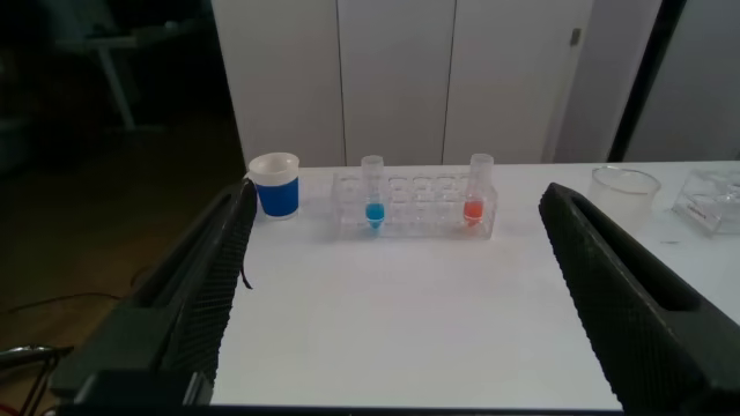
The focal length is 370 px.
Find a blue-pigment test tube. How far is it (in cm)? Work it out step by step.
Position in the image: (371, 161)
Endpoints: (372, 156), (373, 228)
Size in the image = √((373 − 372)² + (228 − 156)²) = 72 px
Real size ≈ 10.6 cm
Depth = focal length × real size ÷ size in the image = 370 × 10.6 ÷ 72 = 54.5 cm
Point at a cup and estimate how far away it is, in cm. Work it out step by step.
Position in the image: (273, 168)
Endpoints: (272, 217), (273, 153)
Size in the image = √((273 − 272)² + (217 − 153)²) = 64 px
Real size ≈ 10.6 cm
Depth = focal length × real size ÷ size in the image = 370 × 10.6 ÷ 64 = 61.3 cm
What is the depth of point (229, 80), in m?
1.187
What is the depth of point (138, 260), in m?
1.762
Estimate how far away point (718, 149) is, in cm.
157.1
